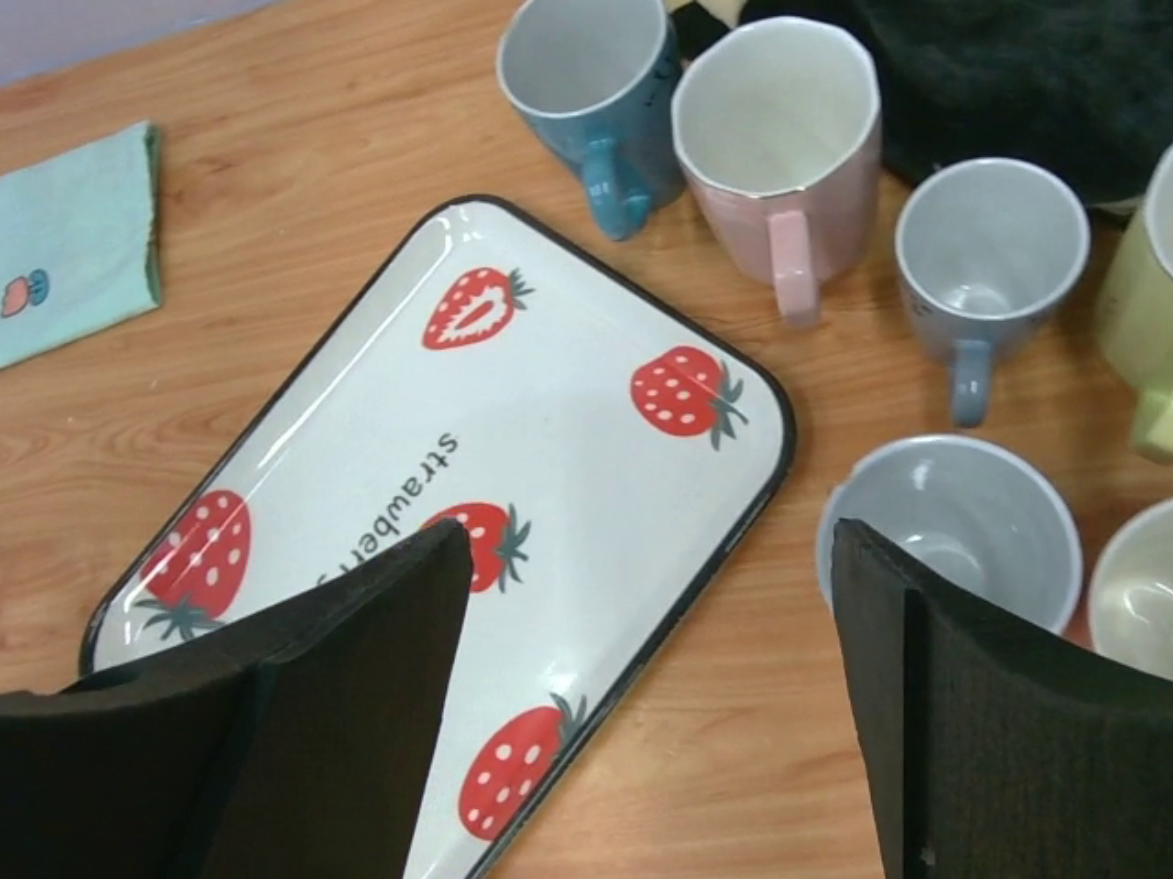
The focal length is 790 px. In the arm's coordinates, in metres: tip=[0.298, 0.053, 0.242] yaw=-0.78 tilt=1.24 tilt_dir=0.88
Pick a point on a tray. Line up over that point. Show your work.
Tray: at (589, 312)
Where the gripper would land: (788, 650)
Error right in the picture ≈ -0.099 m
Error up in the picture ≈ 0.178 m
Picture right, in the arm's axes = (cos(yaw), sin(yaw)) = (cos(-0.78), sin(-0.78)) = (0.711, -0.703)
Picture up, in the arm's axes = (-sin(yaw), cos(yaw)) = (0.703, 0.711)
Move = error right · picture right + error up · picture up = -0.099 · (0.711, -0.703) + 0.178 · (0.703, 0.711) = (0.055, 0.196) m
New position = tip + move = (0.298, 0.053) + (0.055, 0.196) = (0.353, 0.249) m
Length of the move = √(0.055² + 0.196²) = 0.204 m
Lined up before the move (within 0.02 m)? 0.204 ≥ 0.02, so no
